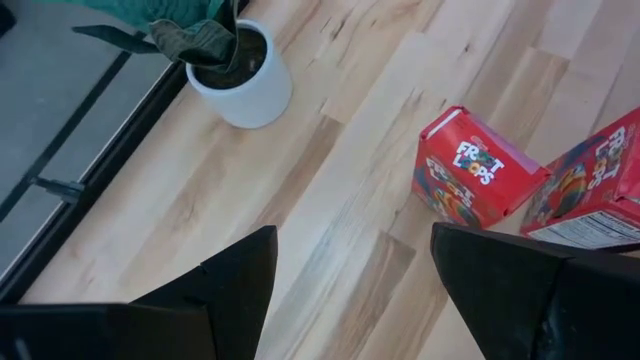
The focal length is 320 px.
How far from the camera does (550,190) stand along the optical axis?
280 mm

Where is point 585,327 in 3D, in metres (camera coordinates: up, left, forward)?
(-0.023, -0.041, 0.050)

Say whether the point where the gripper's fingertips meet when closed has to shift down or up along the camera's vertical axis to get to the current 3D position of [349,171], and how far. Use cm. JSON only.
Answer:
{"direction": "up", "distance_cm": 3.2}

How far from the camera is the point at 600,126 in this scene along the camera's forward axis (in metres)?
0.321

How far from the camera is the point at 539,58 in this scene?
35.5cm

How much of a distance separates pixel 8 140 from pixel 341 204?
2113mm

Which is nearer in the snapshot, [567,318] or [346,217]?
[567,318]

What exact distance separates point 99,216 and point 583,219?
0.477 m

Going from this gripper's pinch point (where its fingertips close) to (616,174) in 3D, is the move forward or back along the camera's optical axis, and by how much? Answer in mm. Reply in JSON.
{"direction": "forward", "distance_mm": 88}

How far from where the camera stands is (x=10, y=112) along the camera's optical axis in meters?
1.720

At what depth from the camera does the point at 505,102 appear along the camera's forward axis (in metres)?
0.347

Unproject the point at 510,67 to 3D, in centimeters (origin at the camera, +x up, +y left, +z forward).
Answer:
(12.9, -20.9, 35.8)

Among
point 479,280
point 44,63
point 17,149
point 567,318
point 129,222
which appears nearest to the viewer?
point 567,318

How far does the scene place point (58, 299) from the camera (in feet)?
1.174

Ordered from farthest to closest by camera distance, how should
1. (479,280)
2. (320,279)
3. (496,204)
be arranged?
(320,279) > (496,204) > (479,280)

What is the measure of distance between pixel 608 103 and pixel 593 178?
6.57 inches

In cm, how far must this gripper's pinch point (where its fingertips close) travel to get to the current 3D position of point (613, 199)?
18.3

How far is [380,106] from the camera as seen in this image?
370mm

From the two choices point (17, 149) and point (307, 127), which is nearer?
point (307, 127)

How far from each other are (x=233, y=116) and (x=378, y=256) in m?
0.218

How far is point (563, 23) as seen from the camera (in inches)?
14.26

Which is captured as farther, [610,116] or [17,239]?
[17,239]

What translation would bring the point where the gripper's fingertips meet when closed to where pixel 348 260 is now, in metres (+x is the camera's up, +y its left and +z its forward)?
(-0.058, -0.015, 0.214)

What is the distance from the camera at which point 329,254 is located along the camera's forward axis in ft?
1.076

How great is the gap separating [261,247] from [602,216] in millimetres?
231

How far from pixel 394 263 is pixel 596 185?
0.170 m

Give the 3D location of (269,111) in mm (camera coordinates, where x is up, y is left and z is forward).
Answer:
(81, 61, 369)
